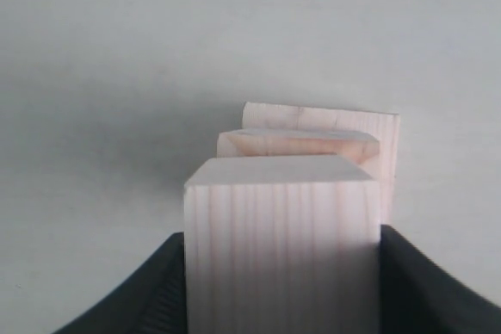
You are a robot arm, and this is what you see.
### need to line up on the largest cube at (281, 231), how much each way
Right by 0.000 m and up by 0.018 m.

